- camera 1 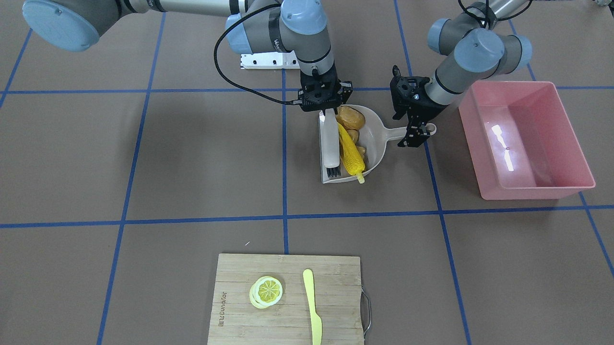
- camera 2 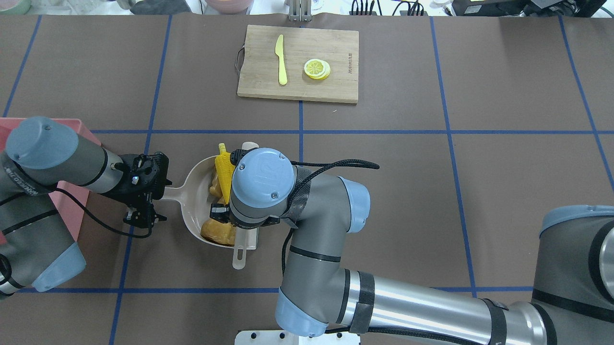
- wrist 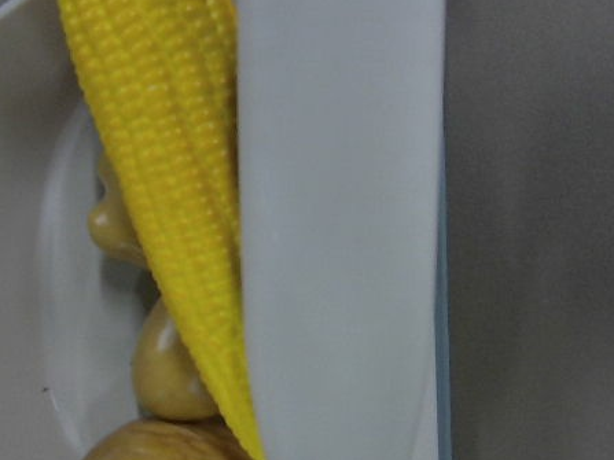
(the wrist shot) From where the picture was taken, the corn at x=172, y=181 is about 16.0 cm away.
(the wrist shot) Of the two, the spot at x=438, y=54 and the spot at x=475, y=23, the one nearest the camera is the spot at x=438, y=54.
